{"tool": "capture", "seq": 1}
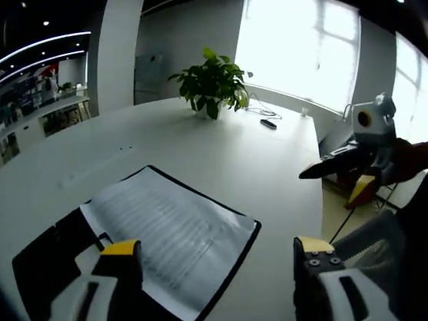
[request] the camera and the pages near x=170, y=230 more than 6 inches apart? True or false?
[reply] true
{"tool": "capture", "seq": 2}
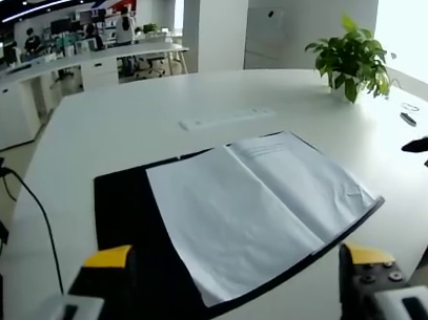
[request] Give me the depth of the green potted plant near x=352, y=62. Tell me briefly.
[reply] Roughly 27.2 inches.
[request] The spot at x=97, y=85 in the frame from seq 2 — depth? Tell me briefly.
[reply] The camera is 80.1 inches from the spot at x=97, y=85 in the frame from seq 2.
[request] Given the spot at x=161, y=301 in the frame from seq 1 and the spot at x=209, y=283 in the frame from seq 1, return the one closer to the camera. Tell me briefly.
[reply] Pretty sure it's the spot at x=161, y=301 in the frame from seq 1.
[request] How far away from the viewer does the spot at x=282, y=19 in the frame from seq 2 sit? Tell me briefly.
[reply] Estimated at 105.5 inches.
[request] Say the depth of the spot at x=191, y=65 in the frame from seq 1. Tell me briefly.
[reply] 96.3 inches from the camera.
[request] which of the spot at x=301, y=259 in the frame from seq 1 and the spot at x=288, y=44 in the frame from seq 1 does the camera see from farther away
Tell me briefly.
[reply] My answer is the spot at x=288, y=44 in the frame from seq 1.
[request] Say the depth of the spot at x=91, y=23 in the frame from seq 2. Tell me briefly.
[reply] The spot at x=91, y=23 in the frame from seq 2 sits about 140.2 inches away.
